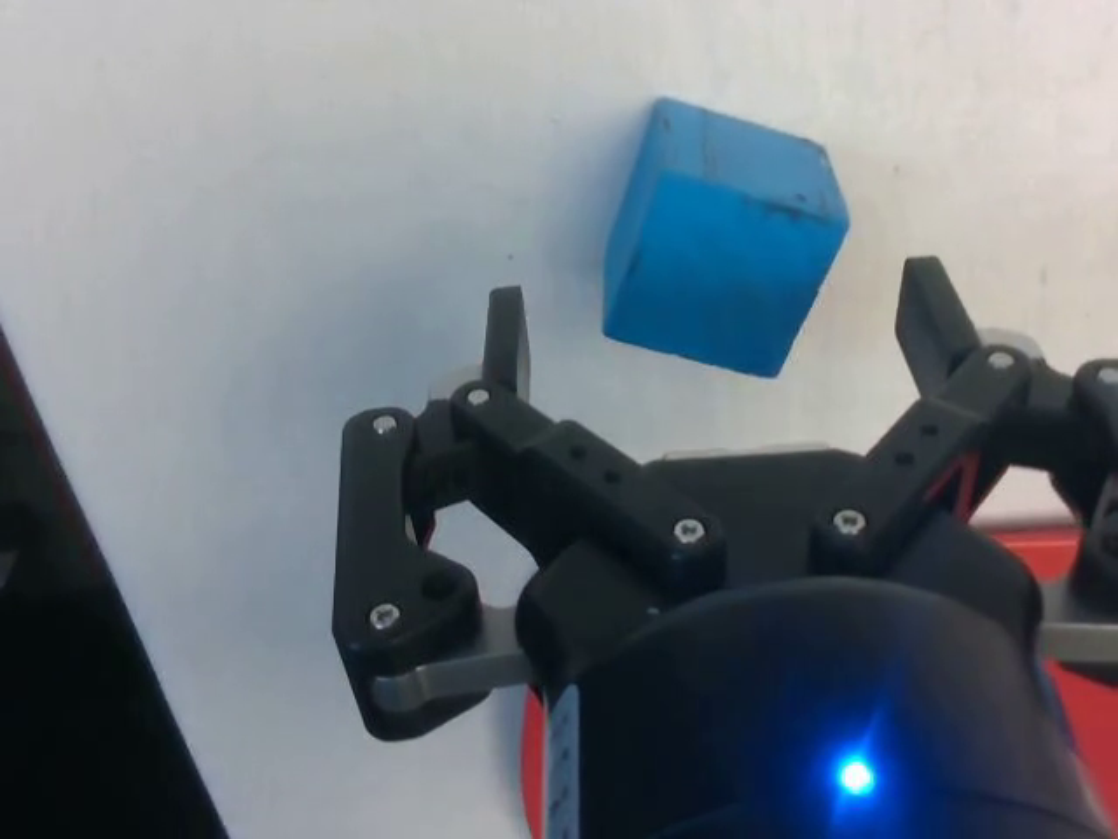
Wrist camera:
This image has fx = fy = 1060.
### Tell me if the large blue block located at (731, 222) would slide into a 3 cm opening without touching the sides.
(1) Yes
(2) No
2

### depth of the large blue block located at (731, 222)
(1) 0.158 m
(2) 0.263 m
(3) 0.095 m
2

